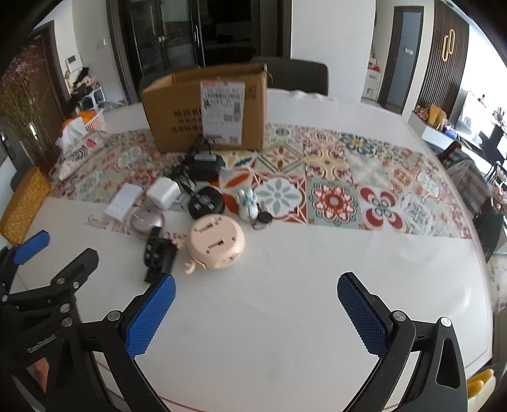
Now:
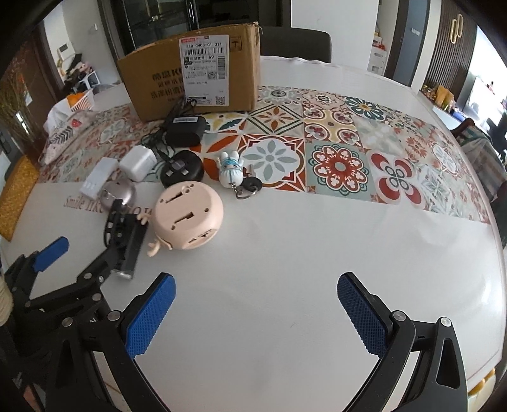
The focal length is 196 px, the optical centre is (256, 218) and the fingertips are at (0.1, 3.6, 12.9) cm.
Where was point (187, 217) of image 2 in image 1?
[218, 244]
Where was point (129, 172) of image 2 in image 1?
[157, 201]
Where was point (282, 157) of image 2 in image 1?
[288, 194]
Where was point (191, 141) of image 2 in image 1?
[210, 177]
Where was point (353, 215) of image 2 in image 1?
[343, 241]
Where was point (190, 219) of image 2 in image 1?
[221, 245]
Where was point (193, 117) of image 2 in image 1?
[212, 156]
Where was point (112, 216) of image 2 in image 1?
[152, 240]
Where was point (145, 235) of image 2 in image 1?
[177, 256]
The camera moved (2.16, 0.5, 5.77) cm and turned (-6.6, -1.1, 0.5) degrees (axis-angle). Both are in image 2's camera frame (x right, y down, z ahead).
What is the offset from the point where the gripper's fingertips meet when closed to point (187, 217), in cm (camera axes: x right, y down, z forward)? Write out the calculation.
Same point in image 1: (218, 244)
Lens distortion: small
Without the rotation = (218, 244) rotated by (6.6, 1.1, -0.5) degrees = (222, 222)
Disparity in x = 222 - 187 = 35 px
Pixels from centre = 222 - 256 = -34 px
Depth = (focal length * move right - pixels from centre * move ahead) / disparity = (196 * 2.16 - (-34) * 5.77) / 35 = (423.36 - (-196.18)) / 35 = 619.54 / 35 = 17.7 cm
Right of the camera ~ -6.5 cm
Down from the camera ~ 0.0 cm
Offset = (right, down, depth) - fingertips = (-6.5, 0.0, 17.7) - (0.1, 3.6, 12.9) = (-6.6, -3.6, 4.8) cm
If I closed now, would that point be between the fingertips? no
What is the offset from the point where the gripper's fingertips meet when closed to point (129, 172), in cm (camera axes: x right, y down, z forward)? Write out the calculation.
Same point in image 1: (157, 201)
Lens distortion: too large to triangulate
Depth ~ 21.5 cm
Right of the camera ~ -16.8 cm
Down from the camera ~ -6.1 cm
Offset = (right, down, depth) - fingertips = (-16.8, -6.1, 21.5) - (0.1, 3.6, 12.9) = (-16.9, -9.7, 8.6) cm
If I closed now, would that point be between the fingertips? no
